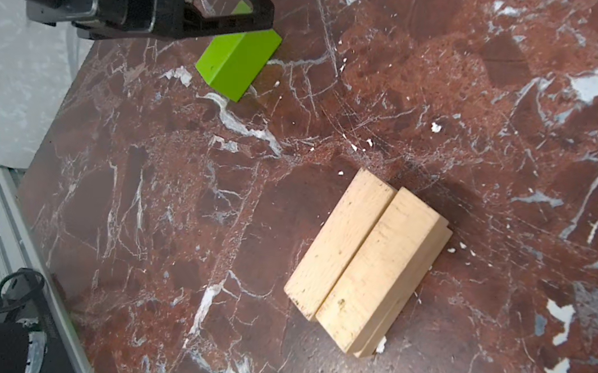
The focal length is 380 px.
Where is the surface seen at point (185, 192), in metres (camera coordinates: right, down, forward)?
(-0.089, 0.005, 0.335)

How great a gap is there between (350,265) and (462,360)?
67 mm

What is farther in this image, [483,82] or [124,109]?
[124,109]

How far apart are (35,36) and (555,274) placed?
666mm

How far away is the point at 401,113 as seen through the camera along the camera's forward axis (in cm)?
22.2

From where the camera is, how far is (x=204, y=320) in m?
0.28

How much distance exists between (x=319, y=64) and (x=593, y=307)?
21.7 centimetres

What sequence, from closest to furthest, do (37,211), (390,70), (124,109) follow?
(390,70)
(124,109)
(37,211)

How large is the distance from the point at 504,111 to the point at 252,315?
0.19 meters

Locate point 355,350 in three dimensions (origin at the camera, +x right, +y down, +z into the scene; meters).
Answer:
(0.028, 0.075, 0.179)

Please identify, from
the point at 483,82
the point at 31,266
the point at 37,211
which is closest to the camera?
the point at 483,82

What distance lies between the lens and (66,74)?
24.34 inches

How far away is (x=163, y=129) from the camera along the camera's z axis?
1.256ft

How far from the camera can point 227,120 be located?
32.5 cm

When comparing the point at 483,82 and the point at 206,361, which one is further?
the point at 206,361

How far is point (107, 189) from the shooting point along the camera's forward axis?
0.42 m

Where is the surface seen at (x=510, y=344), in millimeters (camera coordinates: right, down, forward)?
(95, 66, 153)

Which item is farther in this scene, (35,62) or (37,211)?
(35,62)

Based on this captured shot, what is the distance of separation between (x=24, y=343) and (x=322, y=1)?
37.3cm

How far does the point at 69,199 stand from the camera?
0.46 meters

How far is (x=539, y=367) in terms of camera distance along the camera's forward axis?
14.4cm

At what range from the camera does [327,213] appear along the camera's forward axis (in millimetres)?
237

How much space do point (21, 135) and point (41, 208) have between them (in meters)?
0.18
